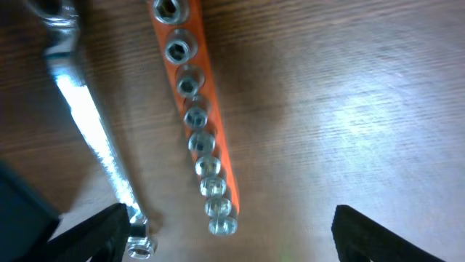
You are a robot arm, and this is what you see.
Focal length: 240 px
| the silver wrench lateral side vs the fingertips | Left. |
| tool-frame up/down offset to the silver wrench | Up 7.1 cm. |
| the silver wrench along-axis distance ahead of gripper | 2.1 cm. |
